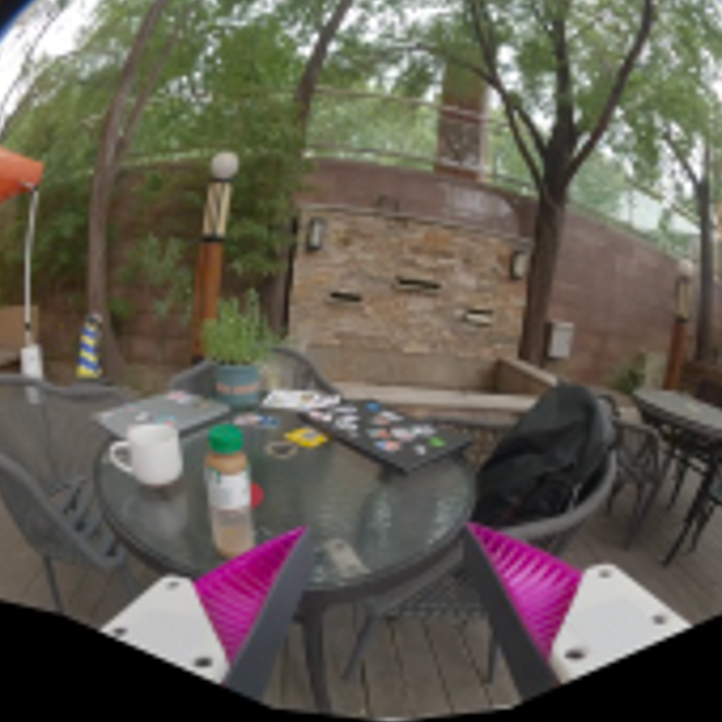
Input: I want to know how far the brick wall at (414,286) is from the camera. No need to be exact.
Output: 3.7 meters.
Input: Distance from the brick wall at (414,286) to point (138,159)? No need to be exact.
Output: 3.2 meters.
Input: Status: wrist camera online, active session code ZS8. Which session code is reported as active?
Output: The active session code is ZS8.
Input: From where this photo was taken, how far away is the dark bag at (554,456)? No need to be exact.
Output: 0.7 meters.
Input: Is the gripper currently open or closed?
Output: The gripper is open.
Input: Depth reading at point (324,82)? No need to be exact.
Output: 3.1 meters.
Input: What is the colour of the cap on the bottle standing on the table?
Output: Green
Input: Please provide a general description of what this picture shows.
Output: The picture shows an outdoor patio with a glass-topped table holding a mug, a bottle, a potted plant and sticker-covered flat items, with chairs, a backpack, trees and a stone wall around it.
